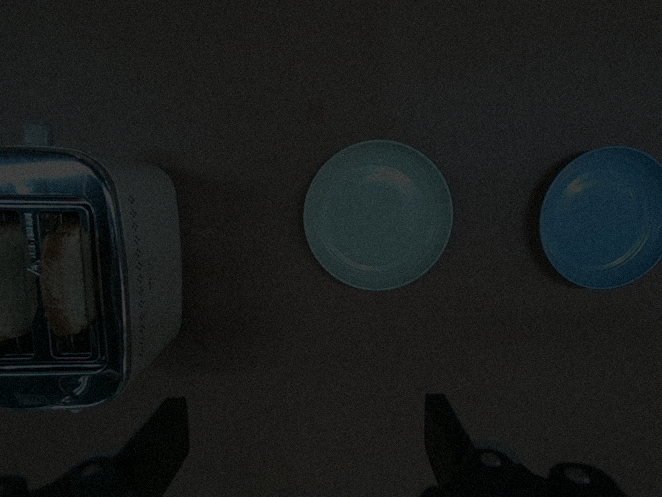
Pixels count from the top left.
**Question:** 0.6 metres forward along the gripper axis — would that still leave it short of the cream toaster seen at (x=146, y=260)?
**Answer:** No

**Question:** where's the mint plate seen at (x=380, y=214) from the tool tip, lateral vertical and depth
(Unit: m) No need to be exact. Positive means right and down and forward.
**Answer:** (0.07, -0.08, 0.39)

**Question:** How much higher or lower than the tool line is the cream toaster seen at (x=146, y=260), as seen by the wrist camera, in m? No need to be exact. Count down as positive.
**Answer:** -0.03

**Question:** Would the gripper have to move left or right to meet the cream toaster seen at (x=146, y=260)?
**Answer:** left

